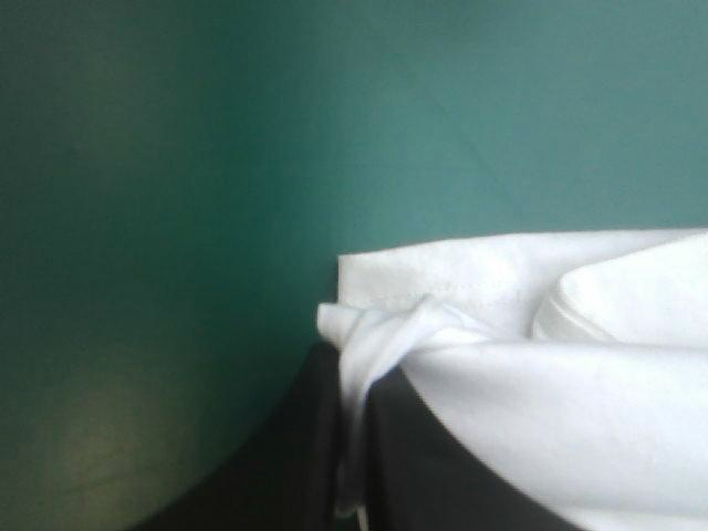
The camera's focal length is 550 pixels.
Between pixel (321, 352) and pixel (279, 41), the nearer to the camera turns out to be pixel (321, 352).
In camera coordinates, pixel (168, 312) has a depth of seventeen centimetres.
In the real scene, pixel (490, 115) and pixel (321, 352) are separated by eleven centimetres, point to point.
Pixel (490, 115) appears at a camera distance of nineteen centimetres.
